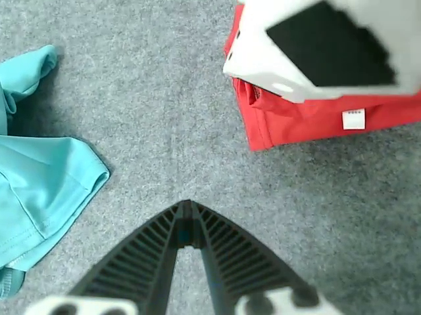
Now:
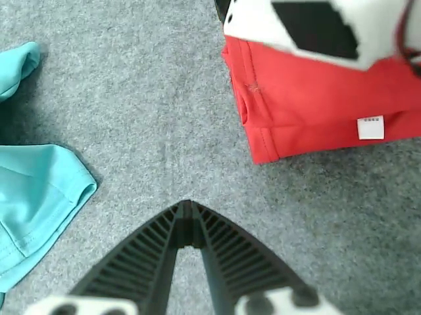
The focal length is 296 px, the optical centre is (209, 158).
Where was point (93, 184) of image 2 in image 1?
[106, 172]
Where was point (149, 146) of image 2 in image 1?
[156, 138]
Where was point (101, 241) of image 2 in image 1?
[113, 224]
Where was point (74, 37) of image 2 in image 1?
[88, 40]
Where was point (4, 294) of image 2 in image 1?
[24, 273]
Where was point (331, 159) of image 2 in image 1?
[319, 148]
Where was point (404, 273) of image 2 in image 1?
[382, 248]
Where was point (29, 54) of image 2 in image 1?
[47, 56]
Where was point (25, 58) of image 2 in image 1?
[44, 60]
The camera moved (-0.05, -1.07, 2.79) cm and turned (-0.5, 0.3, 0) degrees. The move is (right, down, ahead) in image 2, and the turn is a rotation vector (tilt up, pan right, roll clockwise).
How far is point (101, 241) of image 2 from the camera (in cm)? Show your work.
Match in image 1: (113, 224)
Lens distortion: small
With the camera's turn undone = (113, 224) rotated by (0.5, -0.3, 0) degrees = (111, 221)
Parallax in y = 221 - 241 = -20 px
Pixels from centre = 221 - 158 = 63 px
Depth = (focal length · move down - pixels from centre · move ahead) / parallax = (296 · (-1.07) - 63 · 2.79) / (-20) = (-316.72 - 175.77) / (-20) = -492.49 / (-20) = 24.6 cm
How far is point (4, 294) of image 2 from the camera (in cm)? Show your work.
Match in image 1: (24, 273)
Lens distortion: small
With the camera's turn undone = (24, 273) rotated by (0.5, -0.3, 0) degrees = (22, 270)
Parallax in y = 270 - 294 = -24 px
Pixels from centre = 270 - 158 = 112 px
Depth = (focal length · move down - pixels from centre · move ahead) / parallax = (296 · (-1.07) - 112 · 2.79) / (-24) = (-316.72 - 312.48) / (-24) = -629.2 / (-24) = 26.2 cm
